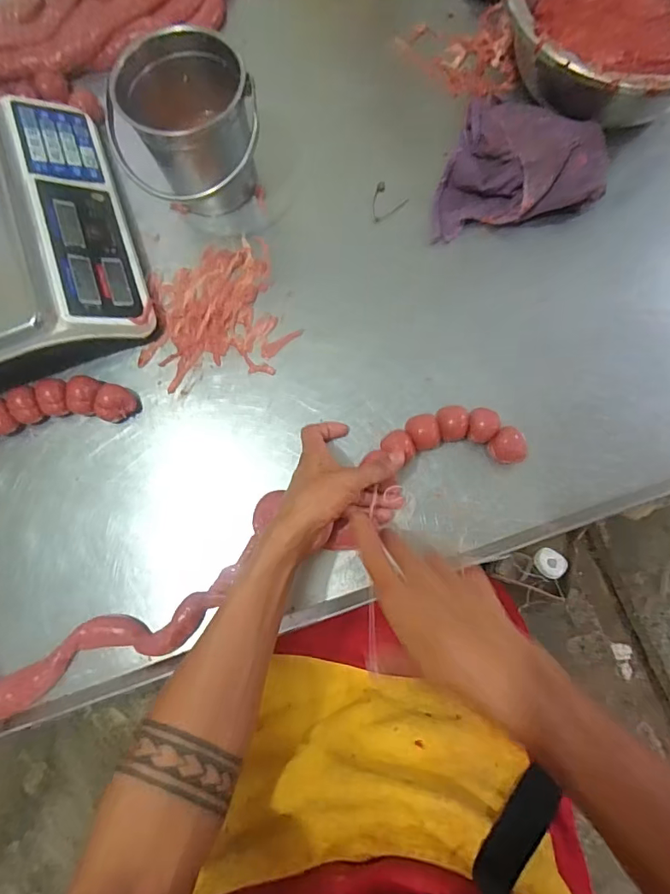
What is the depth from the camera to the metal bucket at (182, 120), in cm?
53.7
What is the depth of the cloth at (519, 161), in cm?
56.3
